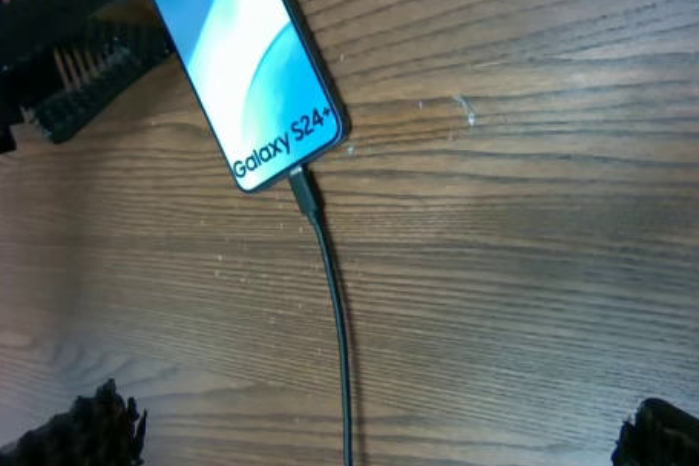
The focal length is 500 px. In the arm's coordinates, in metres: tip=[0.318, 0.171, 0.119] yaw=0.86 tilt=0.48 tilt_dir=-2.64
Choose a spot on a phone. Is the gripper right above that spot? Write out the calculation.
Phone: at (229, 6)
Where the gripper would land: (529, 250)
Error right in the image ≈ -0.149 m
Error up in the image ≈ 0.104 m
Image right, in the arm's axes = (cos(yaw), sin(yaw)) = (cos(0.86), sin(0.86)) = (0.652, 0.758)
Image up, in the arm's axes = (-sin(yaw), cos(yaw)) = (-0.758, 0.652)
Move = error right * image right + error up * image up = -0.149 * (0.652, 0.758) + 0.104 * (-0.758, 0.652) = (-0.176, -0.045) m
New position = tip + move = (0.318, 0.171) + (-0.176, -0.045) = (0.142, 0.126) m
Length of the move = sqrt((-0.176)^2 + (-0.045)^2) = 0.182 m
Lined up (within 0.02 m)? 0.182 >= 0.02, so no
